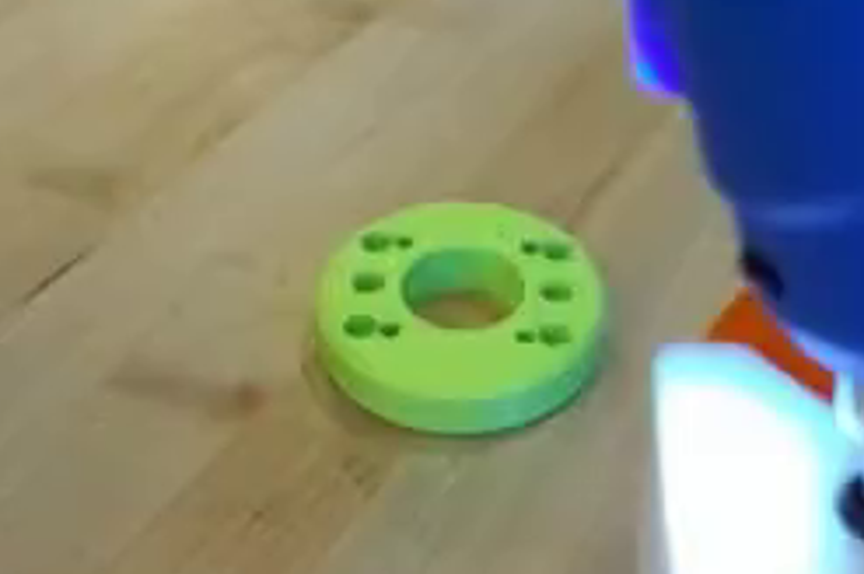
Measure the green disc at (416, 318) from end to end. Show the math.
Real size ≈ 8.5 cm
Endpoints: (316, 318), (603, 318)
Size in pixels = 603 − 316 = 287 px
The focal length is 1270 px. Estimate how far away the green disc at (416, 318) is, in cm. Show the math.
Depth = focal length × real size / size in pixels = 1270 × 8.5 / 287 = 37.6 cm
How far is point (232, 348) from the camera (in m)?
0.391
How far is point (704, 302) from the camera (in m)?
0.423
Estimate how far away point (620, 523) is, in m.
0.350
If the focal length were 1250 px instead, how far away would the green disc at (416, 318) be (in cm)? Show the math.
Depth = focal length × real size / size in pixels = 1250 × 8.5 / 287 = 37.0 cm
